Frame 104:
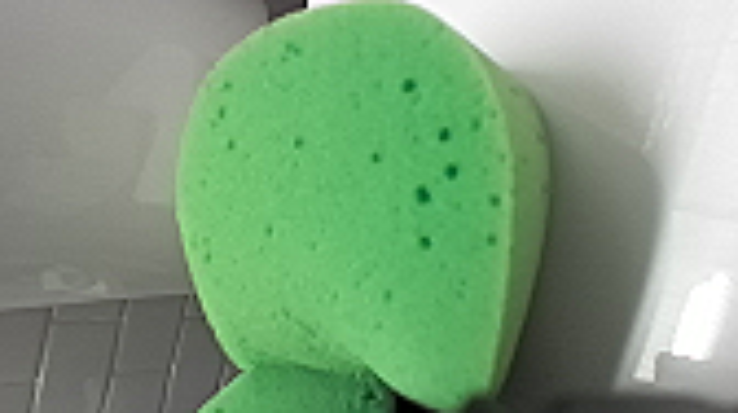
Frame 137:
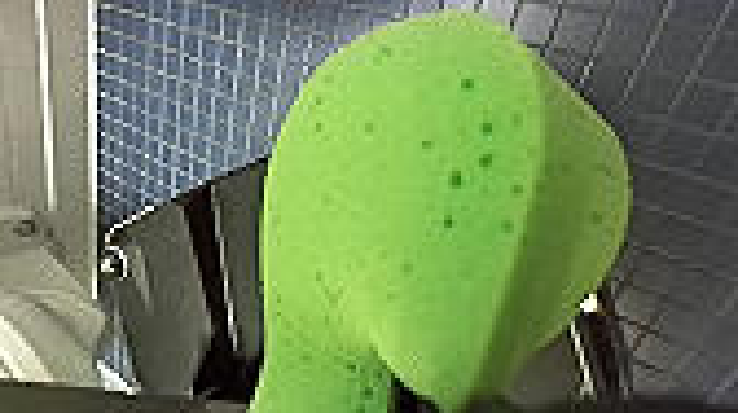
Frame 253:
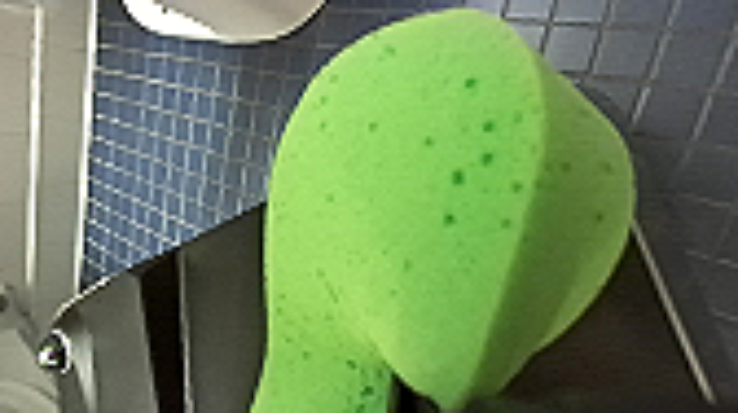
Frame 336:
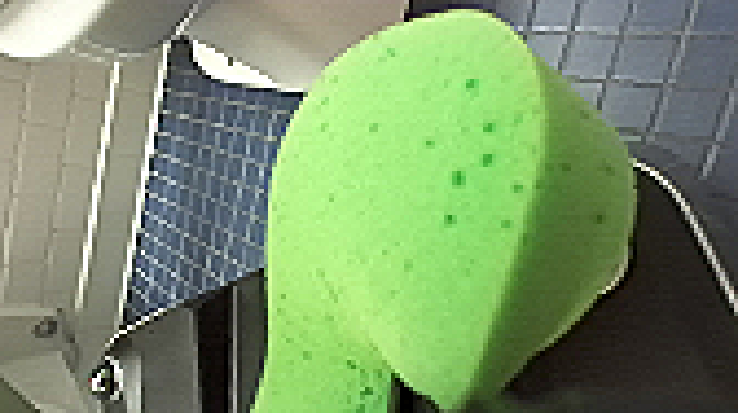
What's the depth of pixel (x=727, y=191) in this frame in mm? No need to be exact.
roughly 375 mm
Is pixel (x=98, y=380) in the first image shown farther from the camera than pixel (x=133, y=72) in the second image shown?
no
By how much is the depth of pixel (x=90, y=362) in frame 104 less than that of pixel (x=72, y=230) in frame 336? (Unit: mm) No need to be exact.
383 mm
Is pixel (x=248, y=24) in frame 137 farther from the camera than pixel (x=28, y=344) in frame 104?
yes
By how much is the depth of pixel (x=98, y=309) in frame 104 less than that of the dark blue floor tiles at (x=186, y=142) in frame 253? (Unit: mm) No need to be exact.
238 mm
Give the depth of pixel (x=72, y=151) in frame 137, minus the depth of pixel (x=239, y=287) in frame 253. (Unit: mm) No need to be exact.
629 mm
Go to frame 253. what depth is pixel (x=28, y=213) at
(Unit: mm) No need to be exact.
roughly 875 mm
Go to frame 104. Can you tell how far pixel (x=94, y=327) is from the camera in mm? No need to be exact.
roughly 512 mm
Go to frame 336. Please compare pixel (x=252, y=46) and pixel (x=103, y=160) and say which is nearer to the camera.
pixel (x=252, y=46)
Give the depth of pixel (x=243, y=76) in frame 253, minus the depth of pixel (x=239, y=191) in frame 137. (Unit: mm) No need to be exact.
136 mm
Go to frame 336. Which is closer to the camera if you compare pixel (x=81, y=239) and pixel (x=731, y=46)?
pixel (x=731, y=46)
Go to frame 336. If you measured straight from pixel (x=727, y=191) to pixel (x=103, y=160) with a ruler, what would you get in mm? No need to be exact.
roughly 1118 mm
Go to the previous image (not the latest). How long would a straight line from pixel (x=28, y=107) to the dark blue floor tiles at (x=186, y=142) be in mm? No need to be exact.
roughly 395 mm
